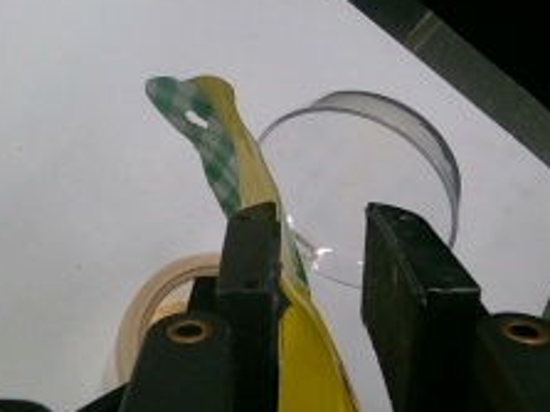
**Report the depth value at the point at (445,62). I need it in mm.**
Somewhere near 1385 millimeters.

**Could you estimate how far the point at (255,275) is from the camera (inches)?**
Close to 3.3 inches.

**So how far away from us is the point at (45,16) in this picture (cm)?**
Looks like 35.8 centimeters.

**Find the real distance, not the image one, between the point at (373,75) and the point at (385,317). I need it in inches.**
approx 14.5 inches

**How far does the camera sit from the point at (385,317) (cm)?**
Looks like 9.2 centimeters.

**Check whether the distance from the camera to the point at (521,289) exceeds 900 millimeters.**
No.

